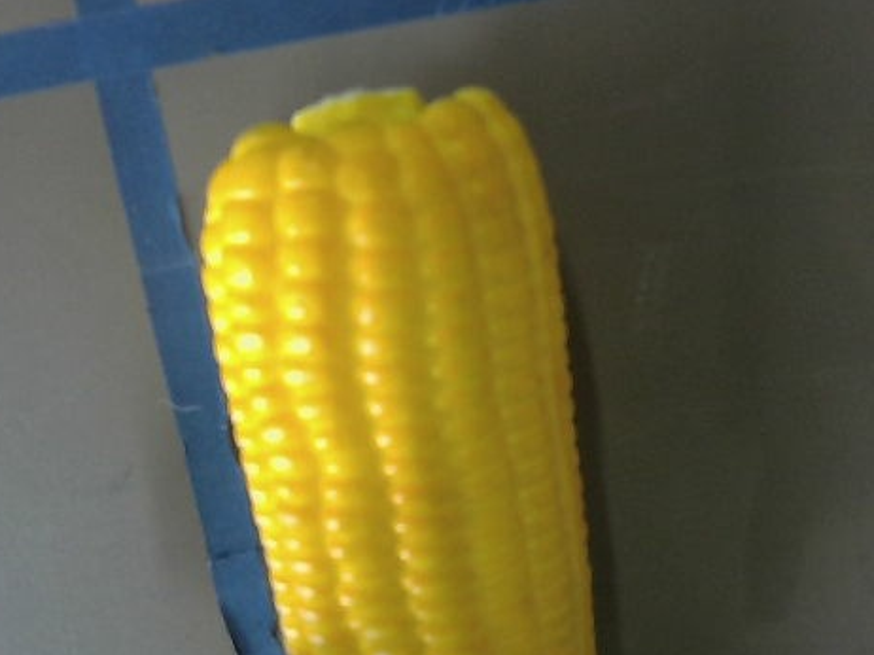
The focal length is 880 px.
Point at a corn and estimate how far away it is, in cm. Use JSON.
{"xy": [383, 290], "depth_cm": 10.7}
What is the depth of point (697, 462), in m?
0.16
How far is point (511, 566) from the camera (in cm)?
11.9
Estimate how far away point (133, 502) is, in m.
0.16
